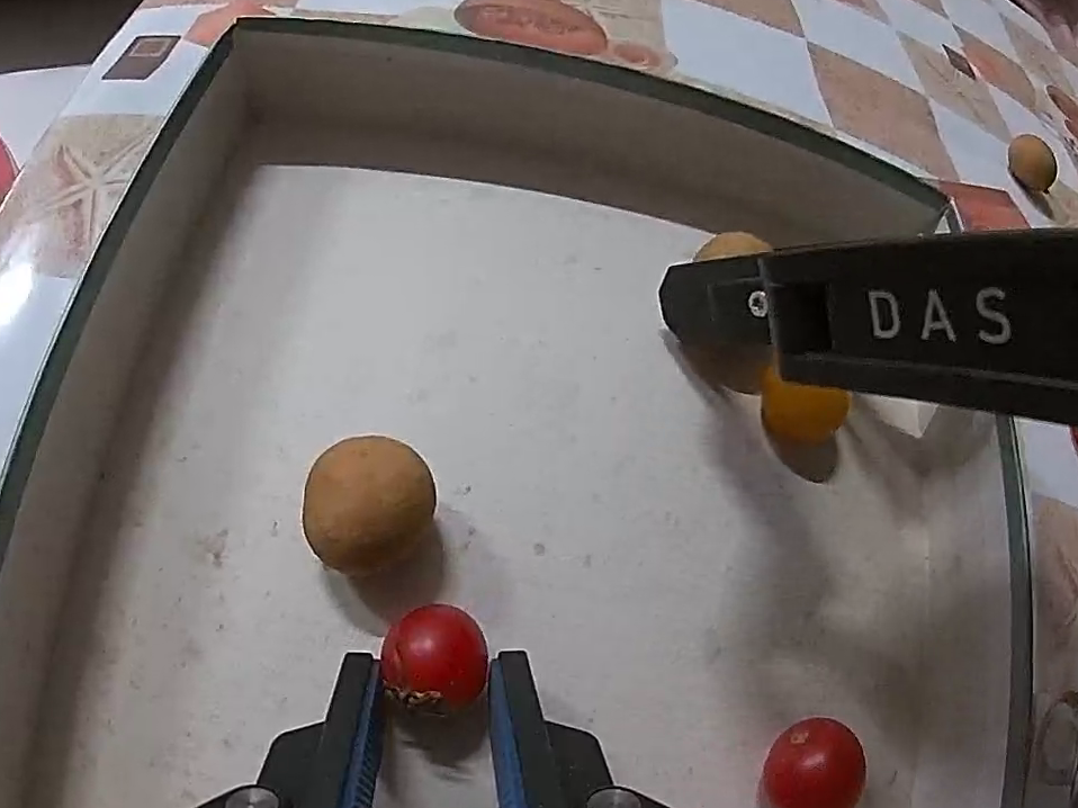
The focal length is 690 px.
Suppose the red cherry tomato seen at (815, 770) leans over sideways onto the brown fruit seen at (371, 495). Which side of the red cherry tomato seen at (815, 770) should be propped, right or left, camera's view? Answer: Left
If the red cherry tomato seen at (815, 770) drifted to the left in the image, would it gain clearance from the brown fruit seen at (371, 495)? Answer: No
